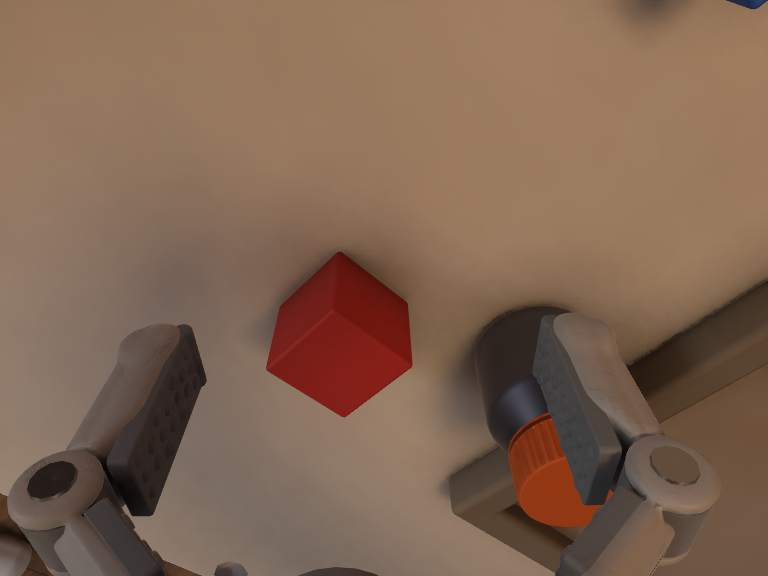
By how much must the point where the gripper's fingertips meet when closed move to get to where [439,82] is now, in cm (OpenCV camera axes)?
(2.7, -9.8, 11.9)

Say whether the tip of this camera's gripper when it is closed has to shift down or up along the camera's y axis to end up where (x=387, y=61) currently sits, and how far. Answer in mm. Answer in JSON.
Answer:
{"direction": "up", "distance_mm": 105}

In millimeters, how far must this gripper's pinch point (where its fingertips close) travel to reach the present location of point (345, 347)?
140

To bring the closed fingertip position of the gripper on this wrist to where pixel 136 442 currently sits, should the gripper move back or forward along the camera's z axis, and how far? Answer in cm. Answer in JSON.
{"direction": "back", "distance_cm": 2.9}

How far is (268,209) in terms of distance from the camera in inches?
10.74

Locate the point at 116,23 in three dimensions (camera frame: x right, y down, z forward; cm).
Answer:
(-10.6, -10.4, 22.4)

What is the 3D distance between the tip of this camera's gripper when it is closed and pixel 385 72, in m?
0.15

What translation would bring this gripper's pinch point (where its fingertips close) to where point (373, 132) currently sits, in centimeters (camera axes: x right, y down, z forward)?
(-0.1, -8.1, 13.2)

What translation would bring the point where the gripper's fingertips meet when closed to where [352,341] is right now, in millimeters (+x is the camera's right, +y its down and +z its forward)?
(-11, 12, 137)

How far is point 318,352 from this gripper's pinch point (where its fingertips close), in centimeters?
14.4

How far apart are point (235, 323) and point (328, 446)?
0.11m

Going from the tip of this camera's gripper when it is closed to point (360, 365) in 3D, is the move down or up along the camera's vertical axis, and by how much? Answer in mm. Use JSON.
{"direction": "down", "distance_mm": 24}

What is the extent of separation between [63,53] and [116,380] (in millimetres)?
189

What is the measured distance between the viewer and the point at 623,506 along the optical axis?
79 mm

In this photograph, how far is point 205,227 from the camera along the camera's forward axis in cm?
27.8

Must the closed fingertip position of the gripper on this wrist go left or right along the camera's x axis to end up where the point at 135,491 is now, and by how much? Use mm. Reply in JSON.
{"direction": "left", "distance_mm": 37}

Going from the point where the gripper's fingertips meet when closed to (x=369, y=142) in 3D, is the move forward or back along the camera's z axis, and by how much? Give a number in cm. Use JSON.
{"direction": "forward", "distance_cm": 13.4}

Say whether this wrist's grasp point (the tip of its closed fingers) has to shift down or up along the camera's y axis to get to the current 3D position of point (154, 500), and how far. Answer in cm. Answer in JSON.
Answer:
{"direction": "down", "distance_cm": 2.4}

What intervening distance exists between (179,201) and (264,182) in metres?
0.04

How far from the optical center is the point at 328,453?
14.93 inches
